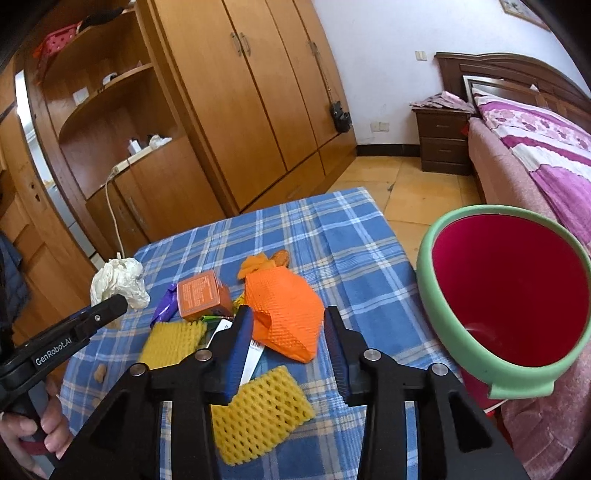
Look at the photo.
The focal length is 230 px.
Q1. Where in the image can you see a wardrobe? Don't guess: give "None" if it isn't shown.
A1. (259, 92)

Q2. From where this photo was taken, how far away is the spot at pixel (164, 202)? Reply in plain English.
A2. 76.8 cm, roughly.

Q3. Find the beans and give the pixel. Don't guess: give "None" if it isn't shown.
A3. None

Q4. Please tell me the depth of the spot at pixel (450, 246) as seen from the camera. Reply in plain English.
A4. The camera is 24.5 cm from the spot at pixel (450, 246).

